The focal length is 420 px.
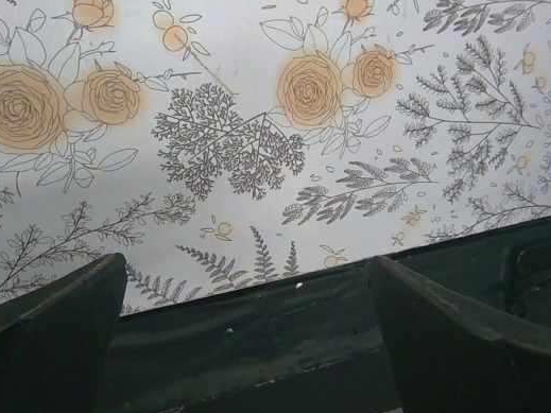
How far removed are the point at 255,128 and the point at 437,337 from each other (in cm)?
15.6

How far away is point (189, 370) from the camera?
0.24 m

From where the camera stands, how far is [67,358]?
10.1 centimetres

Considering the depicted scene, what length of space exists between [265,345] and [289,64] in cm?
16.8

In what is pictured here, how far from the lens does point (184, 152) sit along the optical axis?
21.7cm

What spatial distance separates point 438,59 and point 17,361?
0.27 metres

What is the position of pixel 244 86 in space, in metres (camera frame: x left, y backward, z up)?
(0.017, -0.222, 0.064)

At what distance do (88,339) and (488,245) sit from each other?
0.29 meters

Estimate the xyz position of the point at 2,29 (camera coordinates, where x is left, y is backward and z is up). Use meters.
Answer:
(0.121, -0.177, 0.078)

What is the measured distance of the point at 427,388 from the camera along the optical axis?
0.10 metres

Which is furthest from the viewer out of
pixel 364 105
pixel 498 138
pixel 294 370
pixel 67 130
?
pixel 498 138

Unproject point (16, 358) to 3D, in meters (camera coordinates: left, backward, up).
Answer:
(0.051, -0.078, -0.030)

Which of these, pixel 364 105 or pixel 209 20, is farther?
pixel 364 105

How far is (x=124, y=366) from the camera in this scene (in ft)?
0.75

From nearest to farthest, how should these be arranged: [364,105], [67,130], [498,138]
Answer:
[67,130] → [364,105] → [498,138]

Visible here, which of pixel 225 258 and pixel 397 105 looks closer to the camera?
pixel 225 258

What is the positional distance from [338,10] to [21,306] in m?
0.21

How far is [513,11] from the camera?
0.28 meters

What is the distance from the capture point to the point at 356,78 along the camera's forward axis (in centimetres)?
24.4

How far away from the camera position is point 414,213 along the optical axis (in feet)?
0.92

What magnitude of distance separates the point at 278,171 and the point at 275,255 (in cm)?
5.0

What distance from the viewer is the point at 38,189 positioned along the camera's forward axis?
0.20 metres

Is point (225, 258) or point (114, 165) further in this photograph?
point (225, 258)
